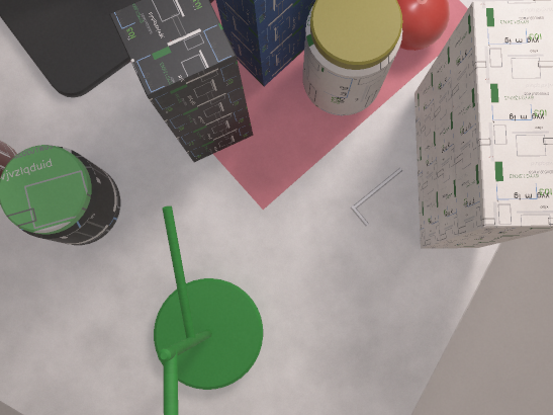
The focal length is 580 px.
- distance from camera to the box at (492, 130)? (in centimetres)
- It's 42.2 centimeters away.
- What's the depth to the hex key at (371, 193)? (in centimetres)
- Roughly 61.8 centimeters.
- Between the jar at (59, 195) and pixel (91, 46), what's the distance? (in centimetres)
- I get 20.2 centimeters.
- Estimate depth: the jar at (59, 195). (in centimetres)
- The jar at (59, 195) sits about 52.5 centimeters away.
- Now find how far pixel (252, 100) is from the hex key at (371, 193). (in centimetres)
- Somewhere around 16.4 centimeters.
- Pixel (216, 272) closer than 100 centimeters to the lens?
- Yes
- What's the camera depth reading for pixel (220, 15)? (in centimetres)
- About 56.3 centimeters.
- Depth reading at pixel (90, 15)? (in centimetres)
- Depth: 64.6 centimeters.
